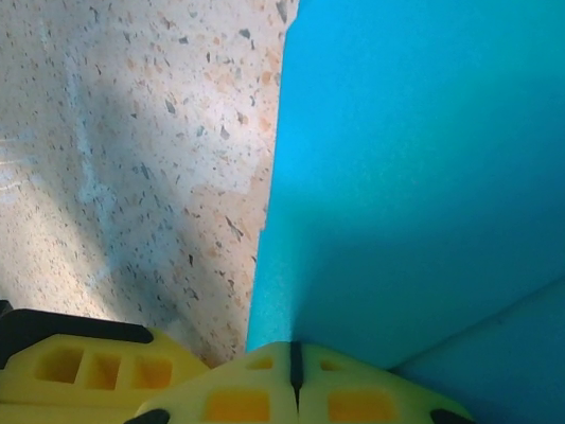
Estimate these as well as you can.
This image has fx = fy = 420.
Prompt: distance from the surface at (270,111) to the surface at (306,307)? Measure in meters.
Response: Approx. 0.041 meters

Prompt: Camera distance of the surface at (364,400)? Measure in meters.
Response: Approx. 0.070 meters

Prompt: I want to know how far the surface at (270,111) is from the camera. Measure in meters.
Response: Approx. 0.080 meters

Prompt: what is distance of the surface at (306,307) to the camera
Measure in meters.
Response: Approx. 0.087 meters

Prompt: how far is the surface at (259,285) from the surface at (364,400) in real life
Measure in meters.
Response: Approx. 0.037 meters

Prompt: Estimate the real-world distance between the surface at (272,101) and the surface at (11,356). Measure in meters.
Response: Approx. 0.092 meters

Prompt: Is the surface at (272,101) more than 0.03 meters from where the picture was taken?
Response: Yep

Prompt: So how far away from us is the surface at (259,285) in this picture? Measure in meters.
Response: Approx. 0.097 meters

